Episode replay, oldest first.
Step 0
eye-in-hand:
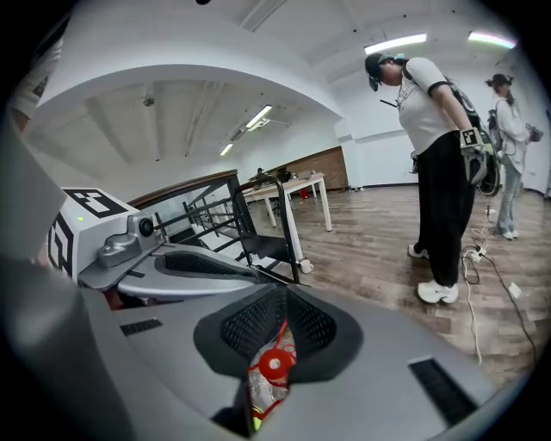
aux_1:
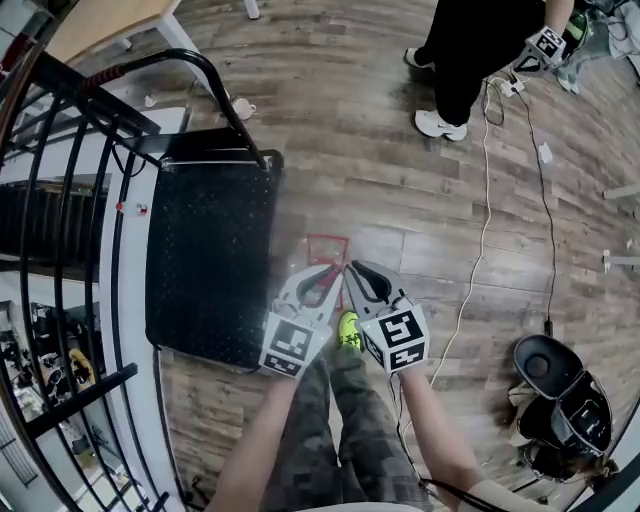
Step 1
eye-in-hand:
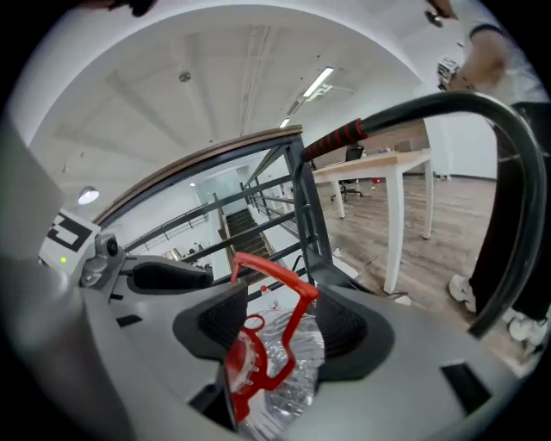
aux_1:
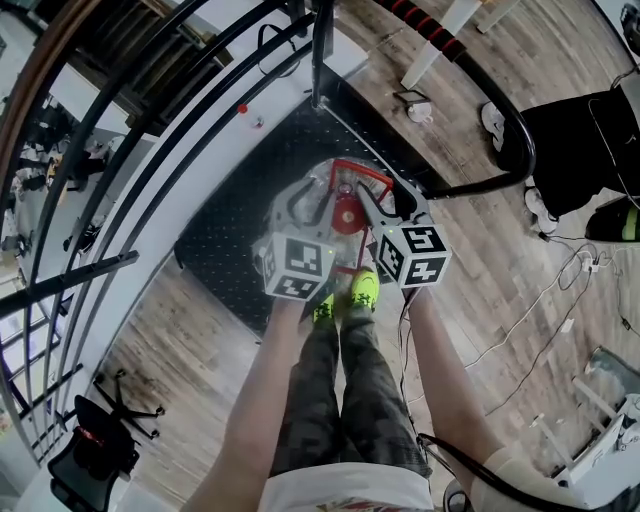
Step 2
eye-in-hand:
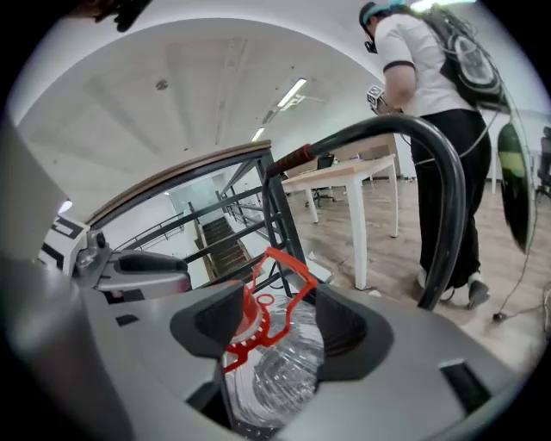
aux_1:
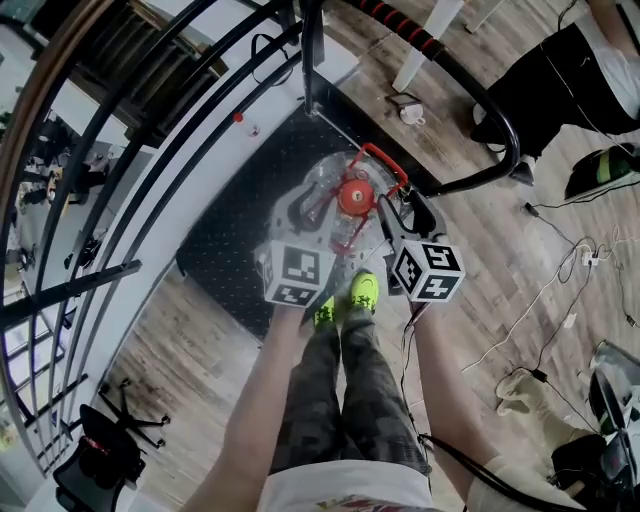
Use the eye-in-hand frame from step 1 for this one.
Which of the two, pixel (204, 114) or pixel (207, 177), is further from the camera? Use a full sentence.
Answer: Comparing pixel (207, 177) and pixel (204, 114), the more distant object is pixel (207, 177).
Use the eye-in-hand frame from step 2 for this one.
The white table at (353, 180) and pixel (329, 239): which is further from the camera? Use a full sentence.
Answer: Out of the white table at (353, 180) and pixel (329, 239), the one further from the camera is pixel (329, 239).
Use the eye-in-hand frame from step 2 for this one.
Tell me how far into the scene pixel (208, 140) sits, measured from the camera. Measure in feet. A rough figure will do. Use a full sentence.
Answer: The depth of pixel (208, 140) is 15 feet.
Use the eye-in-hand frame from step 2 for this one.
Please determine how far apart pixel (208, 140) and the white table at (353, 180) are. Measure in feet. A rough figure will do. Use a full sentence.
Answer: Taking depth into account, pixel (208, 140) and the white table at (353, 180) are 21 feet apart.
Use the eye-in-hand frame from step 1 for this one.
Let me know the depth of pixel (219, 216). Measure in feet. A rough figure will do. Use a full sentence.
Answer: The depth of pixel (219, 216) is 18 feet.
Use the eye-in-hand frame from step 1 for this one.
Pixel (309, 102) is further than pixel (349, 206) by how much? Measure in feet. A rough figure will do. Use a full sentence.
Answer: The distance from the camera to pixel (309, 102) exceeds that to pixel (349, 206) by 6 feet.
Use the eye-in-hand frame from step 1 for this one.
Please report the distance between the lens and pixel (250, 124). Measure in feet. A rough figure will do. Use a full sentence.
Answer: The range from the camera to pixel (250, 124) is 15 feet.
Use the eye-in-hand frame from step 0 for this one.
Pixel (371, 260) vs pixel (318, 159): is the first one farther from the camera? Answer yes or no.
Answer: No
